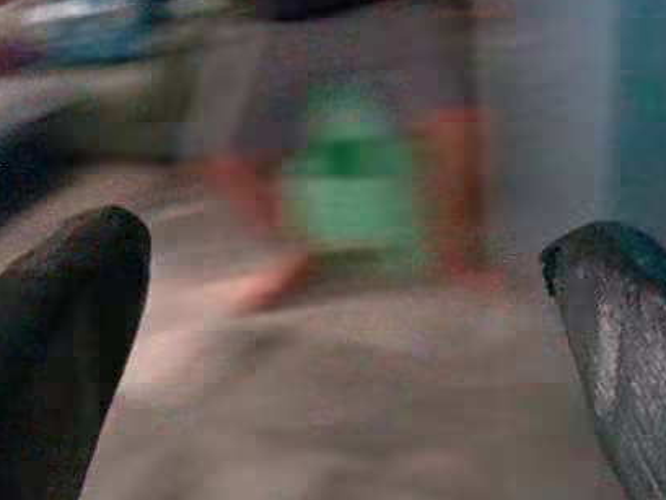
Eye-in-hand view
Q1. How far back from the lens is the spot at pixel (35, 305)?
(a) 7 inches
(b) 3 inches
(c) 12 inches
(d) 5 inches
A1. b

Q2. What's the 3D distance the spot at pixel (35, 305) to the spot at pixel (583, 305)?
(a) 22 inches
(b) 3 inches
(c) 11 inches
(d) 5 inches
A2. b

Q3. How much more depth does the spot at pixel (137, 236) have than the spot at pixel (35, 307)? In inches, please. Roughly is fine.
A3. 1 inch

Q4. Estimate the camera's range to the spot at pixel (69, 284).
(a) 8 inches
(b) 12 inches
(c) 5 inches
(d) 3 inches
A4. d

